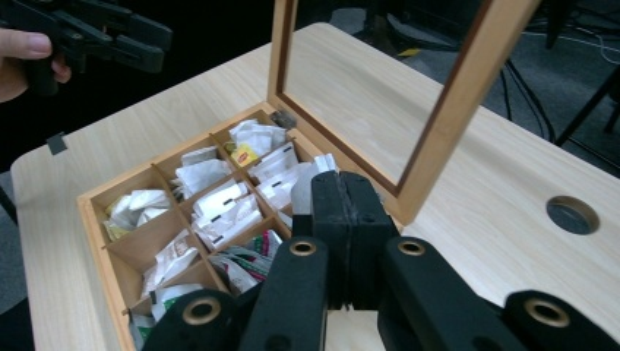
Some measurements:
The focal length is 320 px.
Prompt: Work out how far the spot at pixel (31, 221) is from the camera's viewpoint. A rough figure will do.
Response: 40 centimeters

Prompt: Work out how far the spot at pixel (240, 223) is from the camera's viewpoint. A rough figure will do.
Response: 29 centimeters

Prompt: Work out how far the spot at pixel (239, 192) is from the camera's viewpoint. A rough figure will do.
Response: 32 centimeters

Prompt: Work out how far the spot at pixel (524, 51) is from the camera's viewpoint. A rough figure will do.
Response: 160 centimeters

